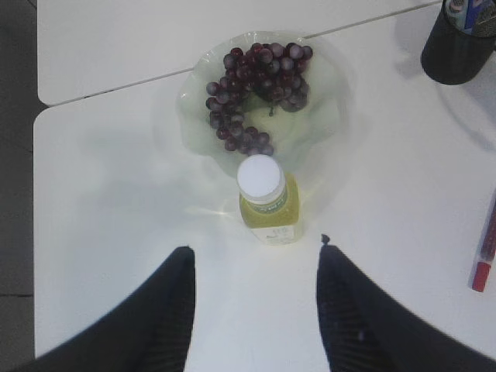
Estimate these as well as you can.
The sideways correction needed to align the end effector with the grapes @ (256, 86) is 0.005 meters to the right.
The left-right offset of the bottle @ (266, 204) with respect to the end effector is 0.012 meters to the right.
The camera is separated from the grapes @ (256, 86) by 0.517 meters.
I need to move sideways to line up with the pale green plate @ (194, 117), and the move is 0.083 meters to the left.
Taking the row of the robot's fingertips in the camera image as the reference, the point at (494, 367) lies below it.
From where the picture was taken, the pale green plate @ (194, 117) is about 0.541 meters away.
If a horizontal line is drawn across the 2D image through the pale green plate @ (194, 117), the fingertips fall below it.
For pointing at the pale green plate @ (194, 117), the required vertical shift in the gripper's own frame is down.
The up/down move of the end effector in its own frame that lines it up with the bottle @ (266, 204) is 0.073 meters down.
